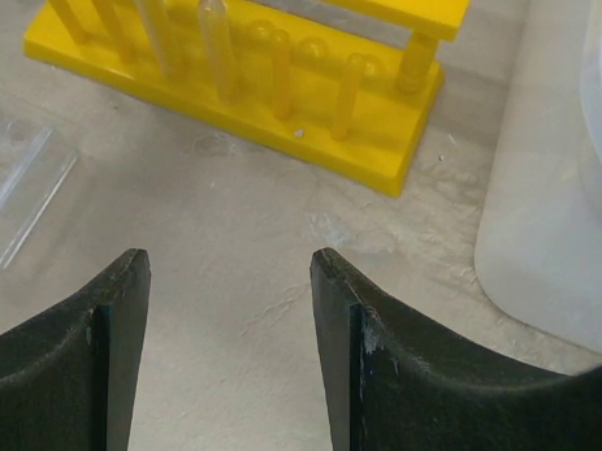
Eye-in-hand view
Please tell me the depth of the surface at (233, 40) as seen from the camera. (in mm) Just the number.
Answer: 309
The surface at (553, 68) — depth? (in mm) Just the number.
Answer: 220
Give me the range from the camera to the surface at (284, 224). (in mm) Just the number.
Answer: 292
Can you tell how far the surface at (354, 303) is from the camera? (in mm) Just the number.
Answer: 105
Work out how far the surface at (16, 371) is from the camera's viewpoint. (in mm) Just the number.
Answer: 67
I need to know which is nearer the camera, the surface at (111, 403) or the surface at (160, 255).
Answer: surface at (111, 403)
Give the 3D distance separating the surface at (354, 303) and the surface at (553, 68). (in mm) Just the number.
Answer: 161
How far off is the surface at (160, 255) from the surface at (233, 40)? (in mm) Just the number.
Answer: 126
